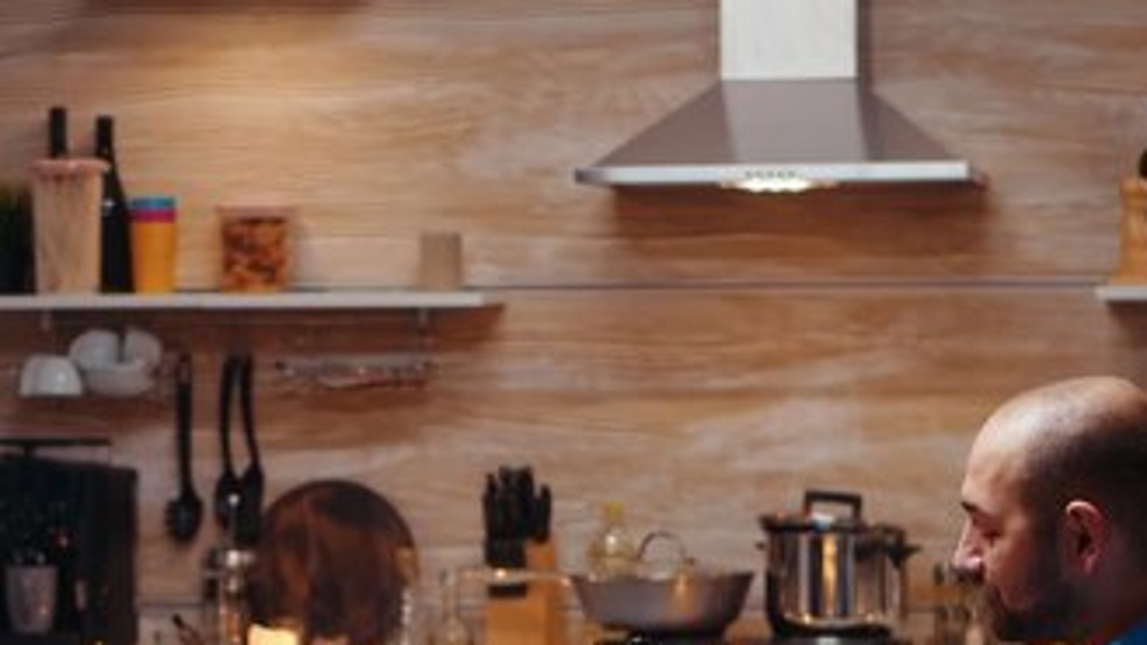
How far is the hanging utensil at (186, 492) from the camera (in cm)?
630.1
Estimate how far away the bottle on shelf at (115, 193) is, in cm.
621.1
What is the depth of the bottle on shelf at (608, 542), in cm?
599.2
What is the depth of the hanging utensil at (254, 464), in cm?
627.7
